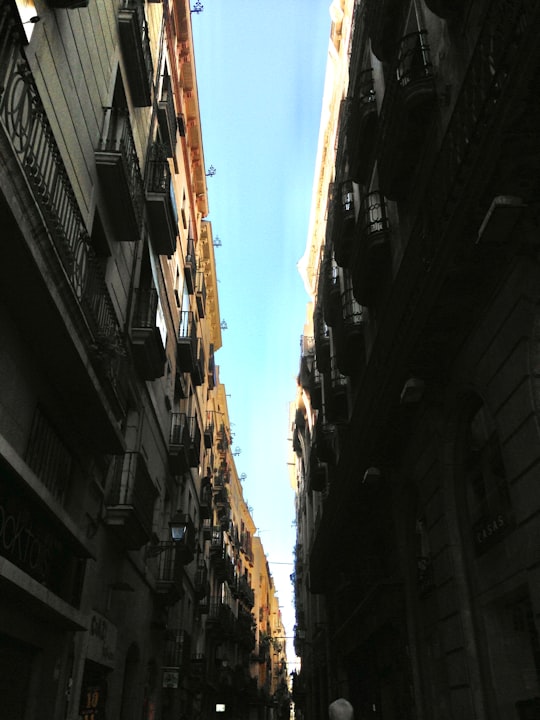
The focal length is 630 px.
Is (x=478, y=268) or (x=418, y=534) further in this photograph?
(x=418, y=534)

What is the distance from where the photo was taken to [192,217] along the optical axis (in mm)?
28188

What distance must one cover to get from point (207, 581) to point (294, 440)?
22106 mm

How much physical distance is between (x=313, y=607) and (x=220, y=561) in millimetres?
9298

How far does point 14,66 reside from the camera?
712cm

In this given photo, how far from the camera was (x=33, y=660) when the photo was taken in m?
9.84

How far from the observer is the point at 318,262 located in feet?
106

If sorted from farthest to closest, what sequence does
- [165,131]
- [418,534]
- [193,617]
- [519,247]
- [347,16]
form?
[193,617] → [347,16] → [165,131] → [418,534] → [519,247]

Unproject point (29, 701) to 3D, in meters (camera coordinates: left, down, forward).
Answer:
(3.61, 5.12, 9.52)

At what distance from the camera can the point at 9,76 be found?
6941 mm

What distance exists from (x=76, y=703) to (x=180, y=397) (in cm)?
1399

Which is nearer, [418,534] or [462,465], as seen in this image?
[462,465]

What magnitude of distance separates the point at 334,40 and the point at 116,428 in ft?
68.0

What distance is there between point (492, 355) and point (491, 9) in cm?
479

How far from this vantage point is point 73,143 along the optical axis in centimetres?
1044

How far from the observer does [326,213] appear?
28172 mm

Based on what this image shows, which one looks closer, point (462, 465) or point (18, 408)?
point (18, 408)

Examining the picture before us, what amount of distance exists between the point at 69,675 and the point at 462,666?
6.48 meters

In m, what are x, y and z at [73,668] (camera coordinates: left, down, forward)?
(3.36, 5.27, 10.83)

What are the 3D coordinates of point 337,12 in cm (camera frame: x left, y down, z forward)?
(-256, -1320, 2408)

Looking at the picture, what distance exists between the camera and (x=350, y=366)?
1908 centimetres

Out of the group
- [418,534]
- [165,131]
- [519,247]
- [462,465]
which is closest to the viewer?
[519,247]

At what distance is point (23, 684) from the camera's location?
31.3ft
